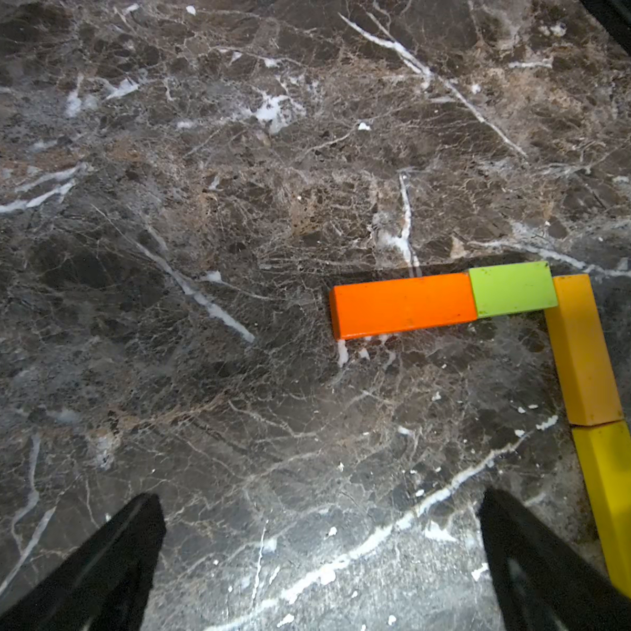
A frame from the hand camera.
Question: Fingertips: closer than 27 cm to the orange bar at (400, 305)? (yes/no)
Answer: Yes

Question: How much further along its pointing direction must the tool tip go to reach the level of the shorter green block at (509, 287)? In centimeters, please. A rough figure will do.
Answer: Around 14 cm forward.

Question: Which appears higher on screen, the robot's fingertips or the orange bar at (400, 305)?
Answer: In the frame, the orange bar at (400, 305) appears higher than the robot's fingertips.

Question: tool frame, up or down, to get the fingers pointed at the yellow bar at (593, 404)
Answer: Go down.

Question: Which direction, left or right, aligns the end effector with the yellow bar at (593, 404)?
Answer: Right, as far as I can tell.

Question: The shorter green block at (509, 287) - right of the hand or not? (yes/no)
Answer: Yes

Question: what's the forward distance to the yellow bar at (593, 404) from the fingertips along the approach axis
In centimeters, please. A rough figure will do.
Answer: 11 cm from the fingertips.

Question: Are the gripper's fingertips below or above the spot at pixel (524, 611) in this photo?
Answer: The gripper's fingertips appear above the spot at pixel (524, 611) in the photo.

